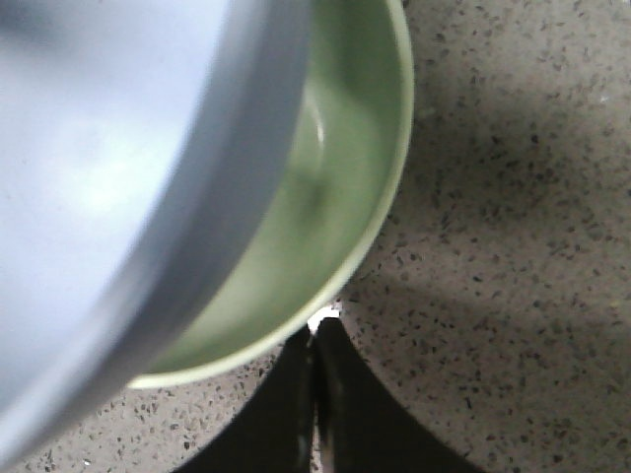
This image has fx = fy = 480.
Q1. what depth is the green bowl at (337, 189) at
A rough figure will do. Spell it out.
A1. Fifteen centimetres.

